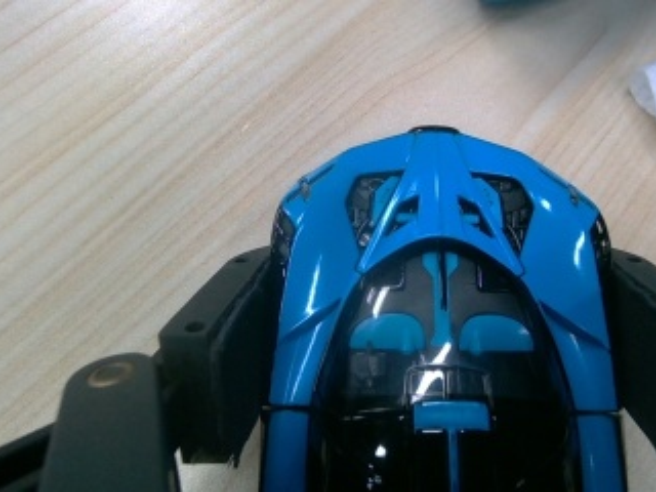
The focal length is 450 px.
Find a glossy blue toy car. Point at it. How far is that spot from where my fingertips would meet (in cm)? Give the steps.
Where the fingertips would meet: pixel (427, 275), depth: about 11.4 cm
Glossy blue toy car: pixel (441, 392), depth: about 6.9 cm
Forward = object depth - fingertip depth = 6.9 - 11.4 = -4.5 cm
Right of the fingertips: about -0.2 cm
Down from the fingertips: about 1.5 cm
Distance = sqrt(forward^2 + right^2 + down^2) = sqrt((-4.5)^2 + (-0.2)^2 + 1.5^2) = 4.7 cm
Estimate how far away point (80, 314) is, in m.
0.105
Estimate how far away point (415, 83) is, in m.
0.127
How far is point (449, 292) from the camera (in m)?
0.075
